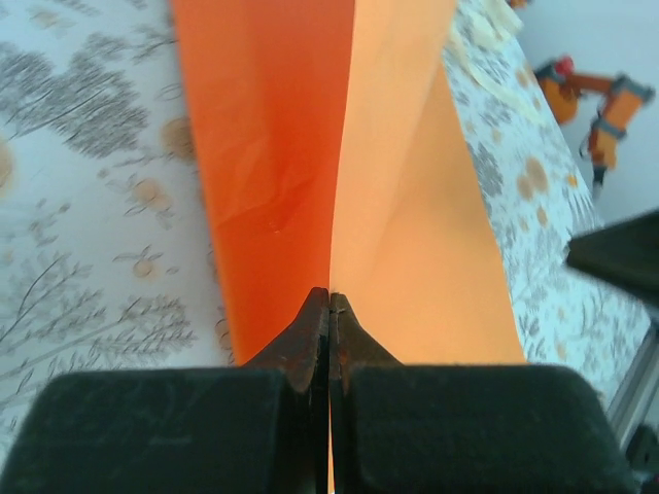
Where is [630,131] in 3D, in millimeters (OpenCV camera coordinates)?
(418, -160, 547)

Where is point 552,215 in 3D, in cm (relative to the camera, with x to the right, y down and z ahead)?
(26.3, -3.7, 46.4)

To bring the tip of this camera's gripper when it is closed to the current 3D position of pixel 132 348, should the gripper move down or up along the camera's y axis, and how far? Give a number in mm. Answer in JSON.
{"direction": "down", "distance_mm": 29}

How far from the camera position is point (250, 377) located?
1.33 inches

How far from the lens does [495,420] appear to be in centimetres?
3.1

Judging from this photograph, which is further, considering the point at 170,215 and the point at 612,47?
the point at 612,47

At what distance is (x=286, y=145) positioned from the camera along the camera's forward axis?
0.263 m

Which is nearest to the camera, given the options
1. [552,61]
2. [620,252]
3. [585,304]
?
[620,252]

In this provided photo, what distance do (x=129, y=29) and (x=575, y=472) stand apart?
28.4 centimetres

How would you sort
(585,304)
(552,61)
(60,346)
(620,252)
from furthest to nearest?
1. (552,61)
2. (585,304)
3. (620,252)
4. (60,346)

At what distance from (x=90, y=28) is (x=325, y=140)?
15.0 cm

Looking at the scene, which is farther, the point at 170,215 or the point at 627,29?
the point at 627,29

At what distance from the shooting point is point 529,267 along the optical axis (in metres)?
0.406

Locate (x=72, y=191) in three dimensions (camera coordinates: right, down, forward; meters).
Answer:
(-0.123, -0.027, 0.195)

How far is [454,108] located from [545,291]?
0.208 metres

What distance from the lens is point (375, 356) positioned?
0.085 metres

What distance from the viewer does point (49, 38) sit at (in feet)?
0.682

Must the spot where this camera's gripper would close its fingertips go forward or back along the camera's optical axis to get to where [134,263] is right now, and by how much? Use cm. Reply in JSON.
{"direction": "forward", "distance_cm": 5.2}

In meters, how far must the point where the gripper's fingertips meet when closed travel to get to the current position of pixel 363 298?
0.131

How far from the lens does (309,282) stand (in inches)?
9.69

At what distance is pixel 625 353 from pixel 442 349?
322mm

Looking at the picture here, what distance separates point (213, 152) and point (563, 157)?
1.578 ft

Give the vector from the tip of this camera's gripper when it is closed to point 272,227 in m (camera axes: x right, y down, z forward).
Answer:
(-0.033, -0.031, 0.095)

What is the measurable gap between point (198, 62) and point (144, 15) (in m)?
0.040

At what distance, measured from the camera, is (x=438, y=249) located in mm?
334

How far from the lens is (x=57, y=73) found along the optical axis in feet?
0.674

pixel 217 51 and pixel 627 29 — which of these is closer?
pixel 217 51
